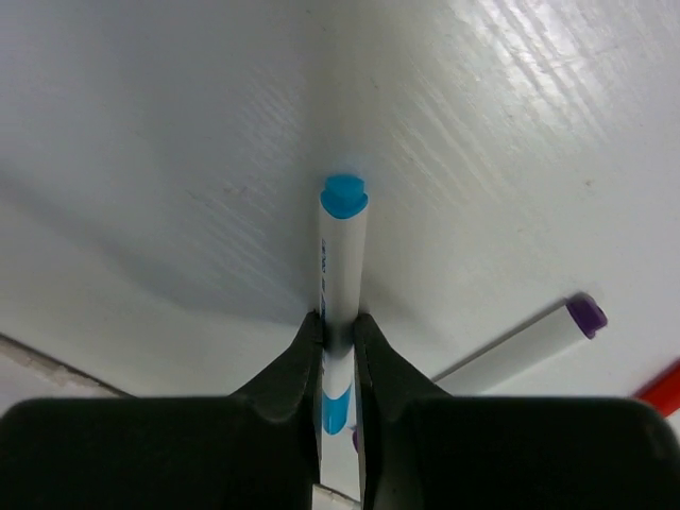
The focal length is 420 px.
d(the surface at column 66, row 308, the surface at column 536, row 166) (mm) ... 166
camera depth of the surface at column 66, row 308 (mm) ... 155
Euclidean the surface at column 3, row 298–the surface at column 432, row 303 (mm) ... 156
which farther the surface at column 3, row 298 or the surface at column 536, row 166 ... surface at column 3, row 298
